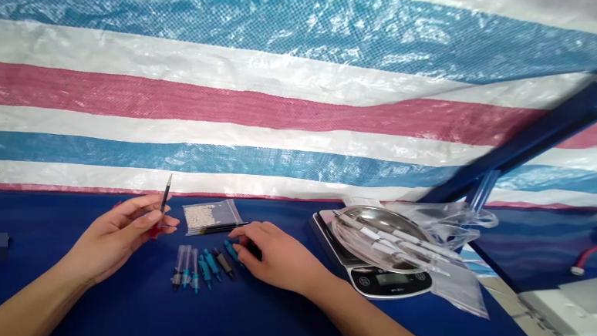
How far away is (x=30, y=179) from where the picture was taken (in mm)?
327

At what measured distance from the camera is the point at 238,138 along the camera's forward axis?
1.347 ft

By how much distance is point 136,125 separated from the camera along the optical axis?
0.337 m

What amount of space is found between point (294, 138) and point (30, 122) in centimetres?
42.8

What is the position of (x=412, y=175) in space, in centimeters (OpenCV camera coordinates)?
(19.7, 2.4, 52.8)

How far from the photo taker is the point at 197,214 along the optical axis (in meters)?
0.398

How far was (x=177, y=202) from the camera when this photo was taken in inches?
16.09

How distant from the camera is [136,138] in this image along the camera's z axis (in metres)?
0.353

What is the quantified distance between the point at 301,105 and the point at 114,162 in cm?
33.9

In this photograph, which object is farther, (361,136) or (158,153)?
(361,136)

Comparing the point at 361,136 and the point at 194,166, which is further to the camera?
the point at 361,136

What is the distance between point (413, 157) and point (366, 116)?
14.0cm

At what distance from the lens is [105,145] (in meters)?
0.350

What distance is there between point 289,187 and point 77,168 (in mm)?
412

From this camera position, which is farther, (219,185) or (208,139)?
(219,185)

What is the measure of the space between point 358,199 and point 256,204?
21.1 cm

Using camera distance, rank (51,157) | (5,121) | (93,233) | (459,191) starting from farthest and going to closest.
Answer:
(459,191) > (51,157) > (5,121) > (93,233)

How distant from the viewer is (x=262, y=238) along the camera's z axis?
32.2 cm

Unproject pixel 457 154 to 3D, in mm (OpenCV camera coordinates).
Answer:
(245, -22, 502)

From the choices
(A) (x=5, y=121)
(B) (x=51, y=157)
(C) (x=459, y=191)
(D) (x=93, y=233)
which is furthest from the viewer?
(C) (x=459, y=191)

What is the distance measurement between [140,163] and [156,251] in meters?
0.217

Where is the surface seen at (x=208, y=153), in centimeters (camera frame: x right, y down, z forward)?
(-15.6, -3.8, 41.5)

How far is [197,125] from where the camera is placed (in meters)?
0.370
